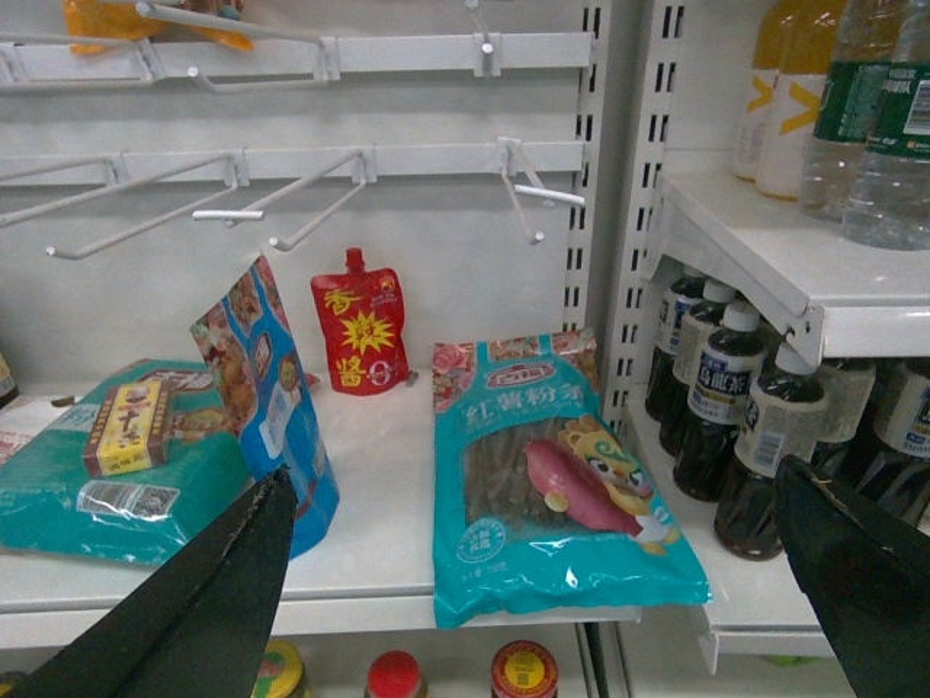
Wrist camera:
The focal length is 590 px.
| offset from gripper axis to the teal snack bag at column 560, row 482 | right: 6.4 cm, down: 27.2 cm |
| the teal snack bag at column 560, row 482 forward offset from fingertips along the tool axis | 30.1 cm |
